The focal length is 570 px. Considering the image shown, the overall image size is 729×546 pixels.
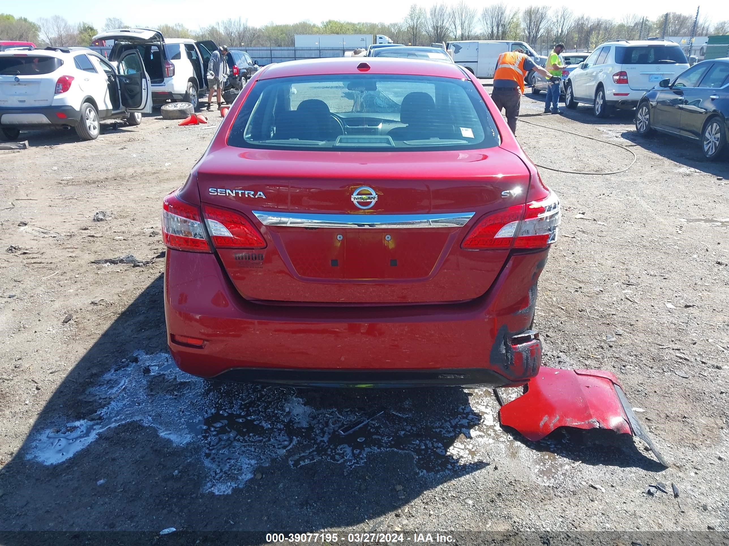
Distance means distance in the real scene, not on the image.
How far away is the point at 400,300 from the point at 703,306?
3060mm

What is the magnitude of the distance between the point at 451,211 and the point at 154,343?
230 cm

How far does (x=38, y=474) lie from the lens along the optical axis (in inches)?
101

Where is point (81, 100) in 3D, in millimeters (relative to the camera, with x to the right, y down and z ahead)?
(-5552, -3389, 11164)

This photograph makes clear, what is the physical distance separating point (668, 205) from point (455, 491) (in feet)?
19.3

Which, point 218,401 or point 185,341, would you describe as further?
point 218,401

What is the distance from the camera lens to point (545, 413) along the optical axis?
2867 mm

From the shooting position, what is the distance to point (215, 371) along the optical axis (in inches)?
100

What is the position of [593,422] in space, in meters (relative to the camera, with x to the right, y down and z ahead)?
(1.11, 0.73, 2.75)

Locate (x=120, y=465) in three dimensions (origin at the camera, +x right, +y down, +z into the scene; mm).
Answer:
(-1122, 884, 2611)

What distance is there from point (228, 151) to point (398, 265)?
1.02m

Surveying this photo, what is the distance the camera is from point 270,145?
109 inches

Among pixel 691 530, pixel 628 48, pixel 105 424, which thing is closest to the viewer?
pixel 691 530

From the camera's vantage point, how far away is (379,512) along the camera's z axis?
2365 millimetres

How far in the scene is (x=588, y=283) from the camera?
4.72m

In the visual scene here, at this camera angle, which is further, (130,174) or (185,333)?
(130,174)

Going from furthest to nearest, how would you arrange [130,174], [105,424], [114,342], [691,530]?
[130,174], [114,342], [105,424], [691,530]

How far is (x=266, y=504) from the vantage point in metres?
2.39

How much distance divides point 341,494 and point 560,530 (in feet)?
2.97

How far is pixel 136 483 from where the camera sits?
2500 mm

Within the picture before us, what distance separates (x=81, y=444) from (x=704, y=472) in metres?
2.92

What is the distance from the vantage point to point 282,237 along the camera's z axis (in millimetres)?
2324

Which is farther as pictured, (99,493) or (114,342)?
(114,342)
